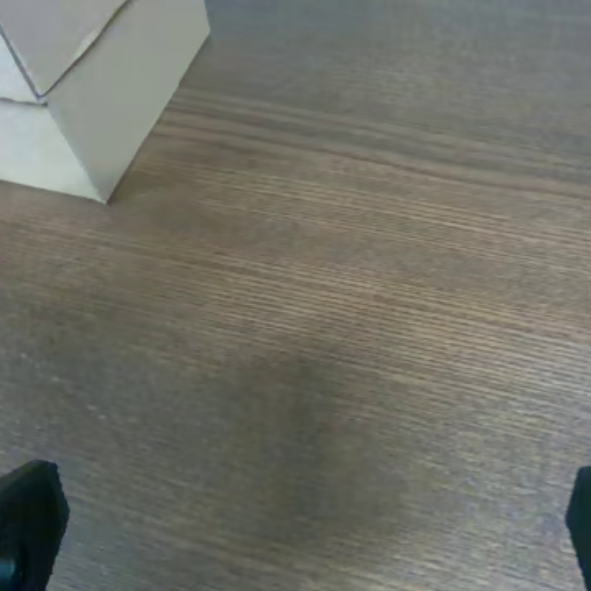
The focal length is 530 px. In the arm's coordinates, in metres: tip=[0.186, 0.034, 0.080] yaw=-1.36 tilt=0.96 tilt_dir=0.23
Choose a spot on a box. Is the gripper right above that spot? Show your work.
Box: at (12, 91)
Going straight down, the gripper lands at: (328, 541)
Gap right in the image ~ -0.115 m
Gap up in the image ~ 0.144 m
Image right, in the arm's axes = (cos(yaw), sin(yaw)) = (cos(-1.36), sin(-1.36)) = (0.209, -0.978)
Image up, in the arm's axes = (-sin(yaw), cos(yaw)) = (0.978, 0.209)
Move = gap right * image right + gap up * image up = -0.115 * (0.209, -0.978) + 0.144 * (0.978, 0.209) = (0.117, 0.143) m
New position = tip + move = (0.186, 0.034) + (0.117, 0.143) = (0.303, 0.177) m
Length of the move = sqrt(0.117**2 + 0.143**2) = 0.185 m
Lined up (within 0.02 m)? 0.185 >= 0.02, so no
